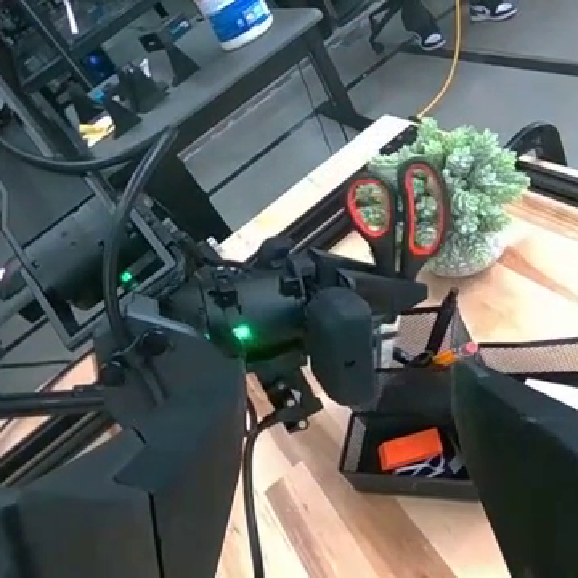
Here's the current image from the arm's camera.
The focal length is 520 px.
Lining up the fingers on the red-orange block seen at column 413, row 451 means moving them 3 inches right and 8 inches down.
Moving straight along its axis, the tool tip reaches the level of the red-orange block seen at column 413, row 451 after 9 inches.
